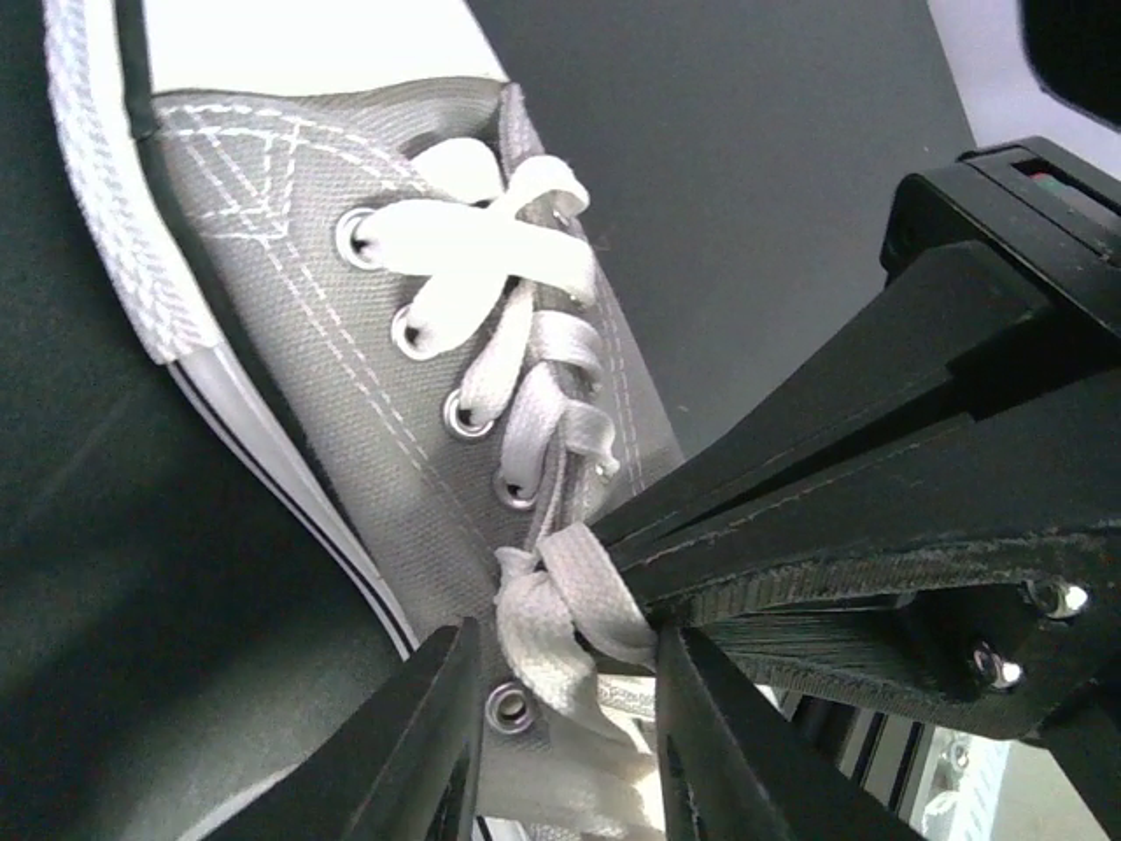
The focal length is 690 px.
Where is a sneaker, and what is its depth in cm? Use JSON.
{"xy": [328, 209], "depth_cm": 9.9}
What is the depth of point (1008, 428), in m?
0.079
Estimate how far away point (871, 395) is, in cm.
8.9
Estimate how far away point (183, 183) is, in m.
0.096
